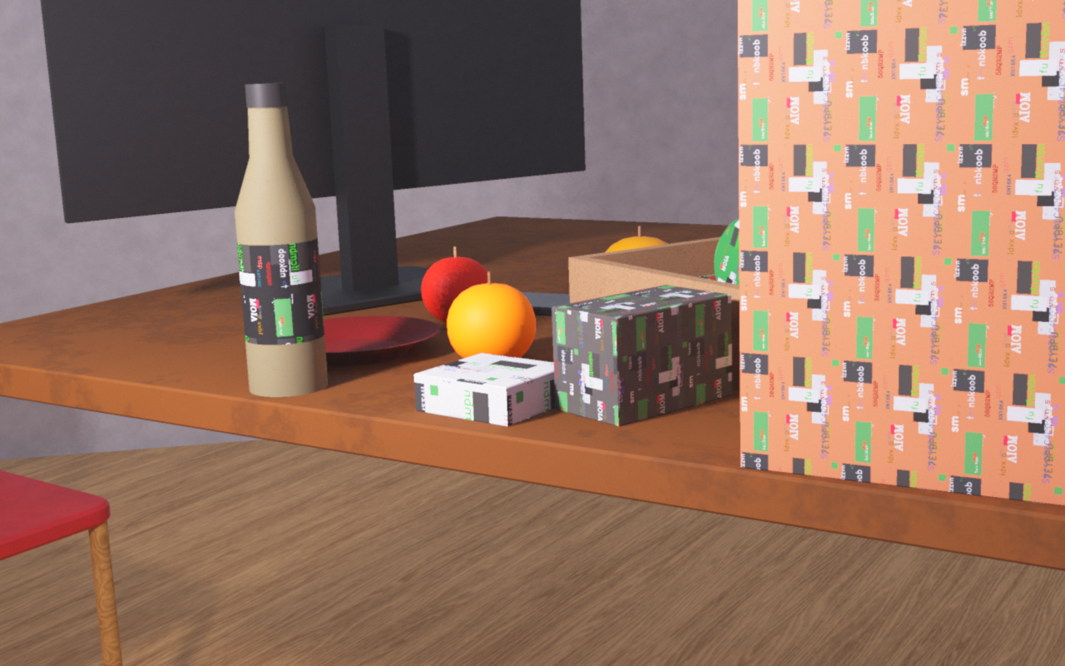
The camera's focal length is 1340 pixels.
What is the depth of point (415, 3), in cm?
141.8
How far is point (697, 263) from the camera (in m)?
1.197
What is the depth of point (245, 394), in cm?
101.8
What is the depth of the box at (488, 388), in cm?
94.8
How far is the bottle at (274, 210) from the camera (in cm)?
98.9
